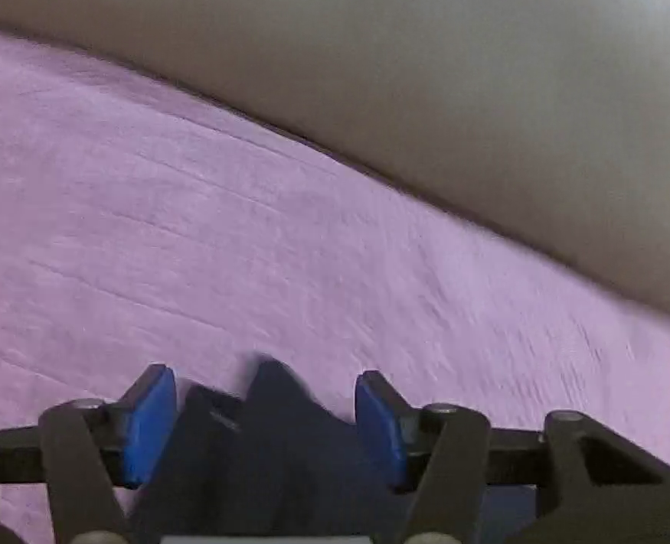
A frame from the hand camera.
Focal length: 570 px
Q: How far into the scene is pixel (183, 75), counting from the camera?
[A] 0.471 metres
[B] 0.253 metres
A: A
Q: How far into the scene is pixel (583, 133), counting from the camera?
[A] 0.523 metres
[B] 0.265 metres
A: A
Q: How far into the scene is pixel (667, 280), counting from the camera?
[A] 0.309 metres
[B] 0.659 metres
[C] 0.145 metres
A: B
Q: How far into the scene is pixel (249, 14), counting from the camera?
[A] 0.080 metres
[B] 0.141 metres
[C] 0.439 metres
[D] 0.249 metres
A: C
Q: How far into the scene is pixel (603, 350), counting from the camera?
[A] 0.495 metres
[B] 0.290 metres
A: A
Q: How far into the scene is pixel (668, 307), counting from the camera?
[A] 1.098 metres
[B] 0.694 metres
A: B
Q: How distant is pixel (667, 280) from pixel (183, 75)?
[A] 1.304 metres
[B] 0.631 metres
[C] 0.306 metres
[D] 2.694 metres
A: B
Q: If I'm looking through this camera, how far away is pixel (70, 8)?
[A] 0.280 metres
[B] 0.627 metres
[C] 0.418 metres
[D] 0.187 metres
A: C
